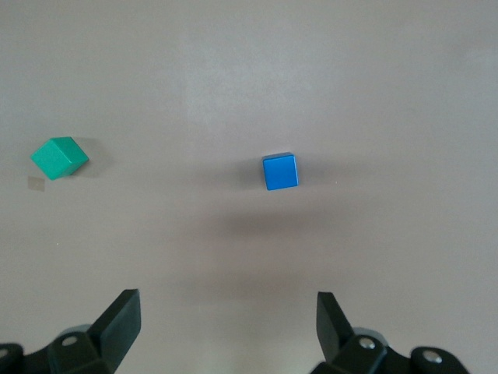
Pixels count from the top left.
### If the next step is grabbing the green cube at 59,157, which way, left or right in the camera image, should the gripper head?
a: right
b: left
b: left

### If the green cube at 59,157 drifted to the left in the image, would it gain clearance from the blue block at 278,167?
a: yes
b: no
a: yes

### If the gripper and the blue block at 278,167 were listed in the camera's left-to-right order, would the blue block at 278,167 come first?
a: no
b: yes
a: no

